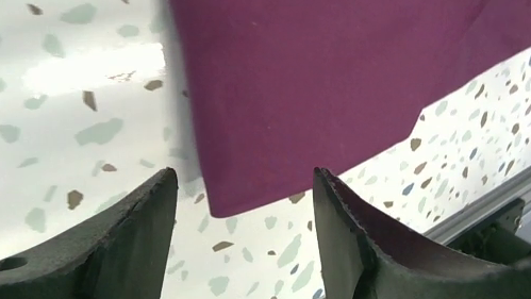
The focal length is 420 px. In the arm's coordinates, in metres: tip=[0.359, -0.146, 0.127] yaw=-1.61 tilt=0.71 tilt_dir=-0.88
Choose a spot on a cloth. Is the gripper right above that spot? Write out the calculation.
Cloth: at (331, 9)
Spot straight below the gripper: (144, 80)
Error right in the picture: about 0.117 m
Error up in the picture: about 0.034 m
Picture right, in the arm's axes = (cos(yaw), sin(yaw)) = (cos(-1.61), sin(-1.61)) = (-0.039, -0.999)
Picture up, in the arm's axes = (-sin(yaw), cos(yaw)) = (0.999, -0.039)
Move = error right * picture right + error up * picture up = 0.117 * (-0.039, -0.999) + 0.034 * (0.999, -0.039) = (0.029, -0.118) m
New position = tip + move = (0.359, -0.146) + (0.029, -0.118) = (0.388, -0.264) m
Length of the move = sqrt(0.029^2 + (-0.118)^2) = 0.122 m
Lined up (within 0.02 m)? 0.122 >= 0.02, so no
